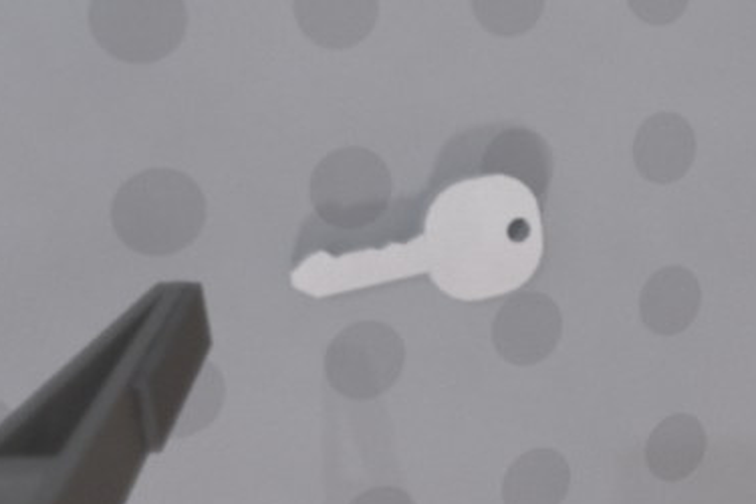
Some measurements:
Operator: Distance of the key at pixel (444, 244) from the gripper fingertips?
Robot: Around 4.2 cm to the key at pixel (444, 244).
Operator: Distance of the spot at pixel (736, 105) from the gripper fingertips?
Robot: Around 7.5 cm to the spot at pixel (736, 105).
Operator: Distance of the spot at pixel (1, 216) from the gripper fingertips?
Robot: Around 7.0 cm to the spot at pixel (1, 216).
